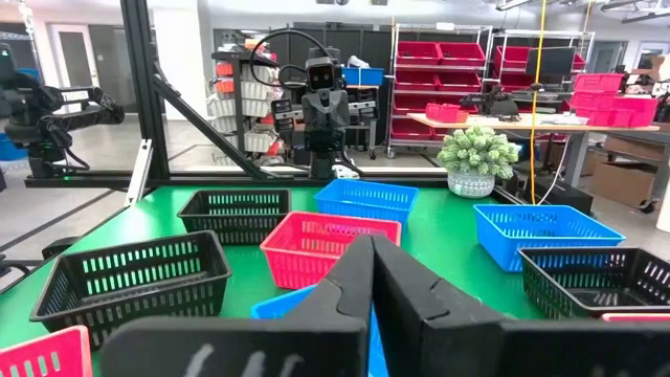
In gripper-forward terms, how far away is the top black basket at (249, 219) from the tips? No need to be exact.
33 cm
Please say whether the red basket at (319, 234) lies to the right of the robot's hand. True or false?
False
Estimate how much forward motion is left before the fingertips draw level with the red basket at (319, 234). No need to be exact.
32 cm
Relative to where the hand is now, is the top black basket at (249, 219) left or right?
Left
